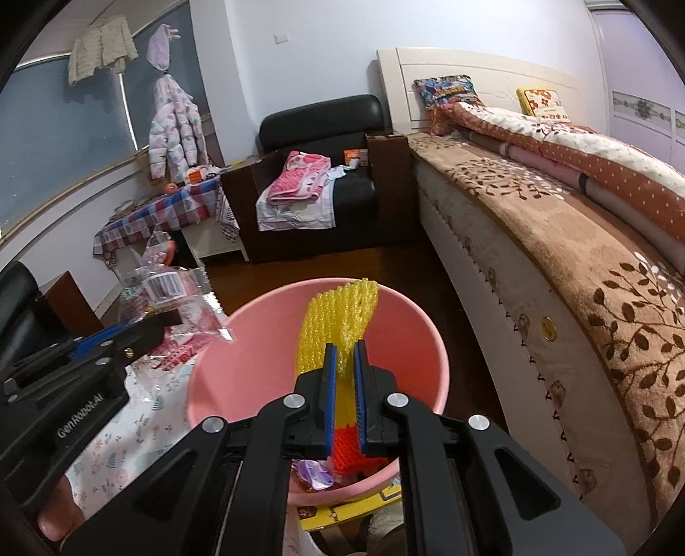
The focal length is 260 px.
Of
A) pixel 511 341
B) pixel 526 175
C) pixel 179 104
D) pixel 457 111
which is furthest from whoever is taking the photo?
pixel 179 104

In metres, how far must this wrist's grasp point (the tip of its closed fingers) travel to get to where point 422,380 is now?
0.110

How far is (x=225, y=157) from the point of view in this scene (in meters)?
1.628

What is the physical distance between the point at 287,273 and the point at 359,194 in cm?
51.9

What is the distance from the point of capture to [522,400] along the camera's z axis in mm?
395

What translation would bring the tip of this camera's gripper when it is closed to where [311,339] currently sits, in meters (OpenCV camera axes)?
(-0.019, -0.005, 0.013)

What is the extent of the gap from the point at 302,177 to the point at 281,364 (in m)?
1.035

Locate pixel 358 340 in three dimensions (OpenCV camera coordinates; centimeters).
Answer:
(0.7, 2.6, 11.9)

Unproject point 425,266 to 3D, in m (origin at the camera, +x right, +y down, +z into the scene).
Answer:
(0.357, -0.068, 1.119)

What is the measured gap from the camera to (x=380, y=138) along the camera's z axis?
39.27 inches

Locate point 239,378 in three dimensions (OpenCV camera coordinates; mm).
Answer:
(-112, 104, 255)

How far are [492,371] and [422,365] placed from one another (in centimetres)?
47.8

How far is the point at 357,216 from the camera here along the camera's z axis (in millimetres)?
1196

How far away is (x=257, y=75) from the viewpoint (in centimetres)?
134.5

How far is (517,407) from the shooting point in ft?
1.354

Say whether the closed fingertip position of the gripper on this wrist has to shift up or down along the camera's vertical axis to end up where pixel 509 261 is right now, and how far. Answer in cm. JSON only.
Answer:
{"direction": "up", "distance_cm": 7.6}

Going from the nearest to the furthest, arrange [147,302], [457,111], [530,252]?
[147,302]
[530,252]
[457,111]

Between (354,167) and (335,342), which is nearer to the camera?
(335,342)

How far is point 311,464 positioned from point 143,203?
1.977 metres

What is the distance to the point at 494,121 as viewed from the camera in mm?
733

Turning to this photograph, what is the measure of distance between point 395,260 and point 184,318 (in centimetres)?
111.9

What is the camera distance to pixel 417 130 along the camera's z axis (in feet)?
4.710

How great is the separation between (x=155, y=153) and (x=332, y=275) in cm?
132.9

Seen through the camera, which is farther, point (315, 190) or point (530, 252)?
point (315, 190)

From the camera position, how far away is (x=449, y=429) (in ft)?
0.224

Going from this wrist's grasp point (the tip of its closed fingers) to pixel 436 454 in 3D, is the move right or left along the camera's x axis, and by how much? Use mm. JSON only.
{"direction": "right", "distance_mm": 22}

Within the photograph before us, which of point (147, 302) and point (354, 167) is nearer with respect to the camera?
point (147, 302)
